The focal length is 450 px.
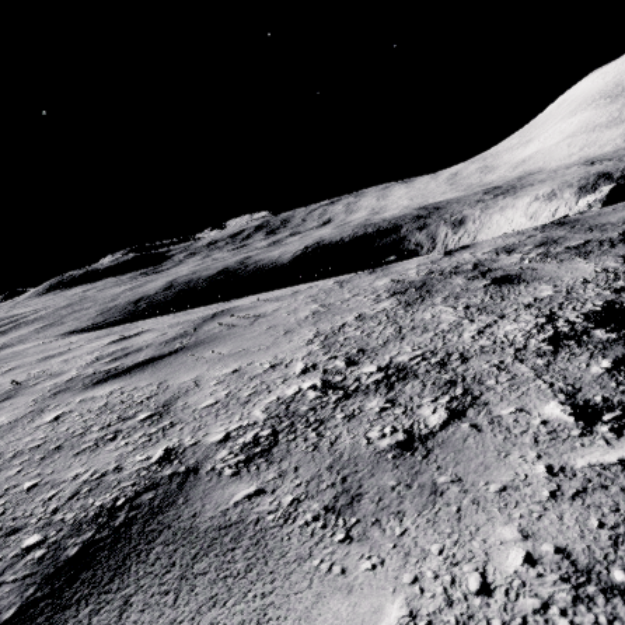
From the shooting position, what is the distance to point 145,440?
1921 mm

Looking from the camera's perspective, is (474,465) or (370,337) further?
(370,337)

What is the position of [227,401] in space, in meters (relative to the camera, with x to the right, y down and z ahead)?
(-0.43, 0.45, 2.19)

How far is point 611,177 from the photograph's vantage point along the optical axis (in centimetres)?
7124

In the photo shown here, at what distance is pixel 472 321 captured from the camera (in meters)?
2.57

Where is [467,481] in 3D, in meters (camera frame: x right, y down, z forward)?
(0.39, 0.44, 1.19)

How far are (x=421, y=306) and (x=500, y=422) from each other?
1.81m

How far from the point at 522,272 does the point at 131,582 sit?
10.7 ft

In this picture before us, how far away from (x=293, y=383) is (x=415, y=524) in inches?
48.2

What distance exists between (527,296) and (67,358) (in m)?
4.55

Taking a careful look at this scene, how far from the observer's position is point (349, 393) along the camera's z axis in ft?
6.39

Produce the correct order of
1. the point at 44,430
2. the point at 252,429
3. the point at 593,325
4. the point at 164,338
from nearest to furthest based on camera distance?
the point at 252,429, the point at 593,325, the point at 44,430, the point at 164,338

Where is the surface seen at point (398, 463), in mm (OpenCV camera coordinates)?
(245, 448, 1336)

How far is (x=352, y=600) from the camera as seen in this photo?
2.89 ft

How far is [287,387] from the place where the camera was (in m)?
2.19

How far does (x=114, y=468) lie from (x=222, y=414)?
53cm

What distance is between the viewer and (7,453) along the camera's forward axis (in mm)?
2161

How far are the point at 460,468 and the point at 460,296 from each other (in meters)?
2.12

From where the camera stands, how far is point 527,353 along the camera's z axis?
1.95m

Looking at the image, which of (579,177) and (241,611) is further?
(579,177)

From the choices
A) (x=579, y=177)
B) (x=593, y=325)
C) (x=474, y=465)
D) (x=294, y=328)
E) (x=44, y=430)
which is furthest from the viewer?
(x=579, y=177)

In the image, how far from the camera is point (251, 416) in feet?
6.31
